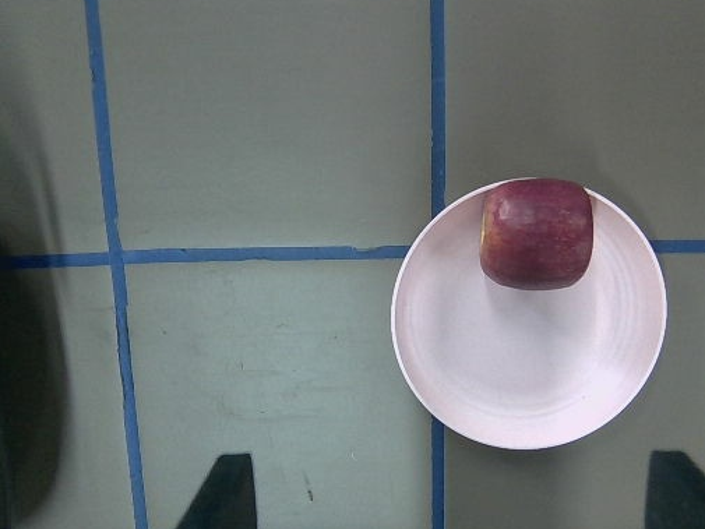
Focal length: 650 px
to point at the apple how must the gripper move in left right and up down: right by 6.7 cm; up by 4.3 cm
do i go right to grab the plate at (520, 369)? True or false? true
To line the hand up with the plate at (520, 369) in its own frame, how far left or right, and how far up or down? right by 7.1 cm; down by 7.5 cm
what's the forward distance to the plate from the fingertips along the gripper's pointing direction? 33.5 cm
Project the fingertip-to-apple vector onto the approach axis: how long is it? 26.2 cm
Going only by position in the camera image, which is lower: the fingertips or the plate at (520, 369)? the fingertips
